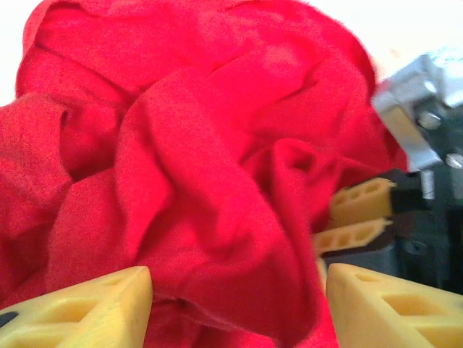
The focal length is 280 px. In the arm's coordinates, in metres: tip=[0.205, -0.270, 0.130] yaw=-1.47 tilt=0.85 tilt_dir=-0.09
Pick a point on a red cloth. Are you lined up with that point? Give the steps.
Red cloth: pixel (182, 137)
Going straight down, the gripper lands at: (224, 280)
Offset right in the picture ≈ -0.022 m
Offset up in the picture ≈ 0.069 m
Picture right, in the arm's axes = (cos(yaw), sin(yaw)) = (cos(-1.47), sin(-1.47)) = (0.101, -0.995)
Picture up, in the arm's axes = (-sin(yaw), cos(yaw)) = (0.995, 0.101)
Move = offset right * picture right + offset up * picture up = -0.022 * (0.101, -0.995) + 0.069 * (0.995, 0.101) = (0.066, 0.029) m
New position = tip + move = (0.205, -0.270) + (0.066, 0.029) = (0.271, -0.241) m
Distance to move = sqrt(0.066^2 + 0.029^2) = 0.072 m
Lined up (within 0.02 m)? 0.072 >= 0.02, so no
